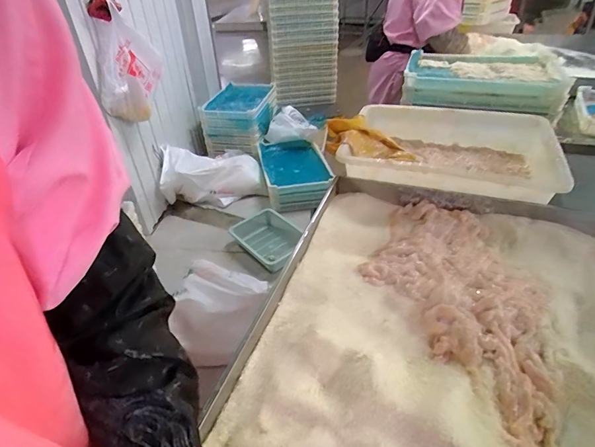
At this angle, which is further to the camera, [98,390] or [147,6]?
[147,6]

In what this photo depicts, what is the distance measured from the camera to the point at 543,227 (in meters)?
0.76

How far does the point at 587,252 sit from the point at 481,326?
1.039ft

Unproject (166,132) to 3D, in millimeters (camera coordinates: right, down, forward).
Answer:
(-766, -533, 2173)

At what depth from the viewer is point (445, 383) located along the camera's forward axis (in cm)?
51.6

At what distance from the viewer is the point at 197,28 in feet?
8.39

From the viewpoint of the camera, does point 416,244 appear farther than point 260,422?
Yes

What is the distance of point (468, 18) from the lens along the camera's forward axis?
2299 mm

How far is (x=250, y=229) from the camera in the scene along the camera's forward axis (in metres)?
2.05

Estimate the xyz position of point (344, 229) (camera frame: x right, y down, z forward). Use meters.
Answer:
(0.103, 0.012, 0.808)

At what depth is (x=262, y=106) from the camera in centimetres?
262.6

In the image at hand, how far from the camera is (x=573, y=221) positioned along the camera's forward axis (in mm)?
745

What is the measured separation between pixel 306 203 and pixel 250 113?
0.90m

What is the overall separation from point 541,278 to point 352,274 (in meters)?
0.33

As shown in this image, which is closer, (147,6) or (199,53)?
(147,6)

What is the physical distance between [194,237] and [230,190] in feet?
1.23

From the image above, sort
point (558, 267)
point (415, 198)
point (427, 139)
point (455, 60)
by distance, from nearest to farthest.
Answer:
1. point (558, 267)
2. point (415, 198)
3. point (427, 139)
4. point (455, 60)

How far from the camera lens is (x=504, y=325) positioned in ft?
1.89

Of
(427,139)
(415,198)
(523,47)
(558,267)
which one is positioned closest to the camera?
(558,267)

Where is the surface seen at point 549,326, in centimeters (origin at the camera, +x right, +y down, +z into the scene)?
(39.8, 16.3, 58.5)

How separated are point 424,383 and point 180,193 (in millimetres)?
1931

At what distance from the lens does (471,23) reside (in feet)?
7.53

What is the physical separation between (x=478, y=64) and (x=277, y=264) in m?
1.23
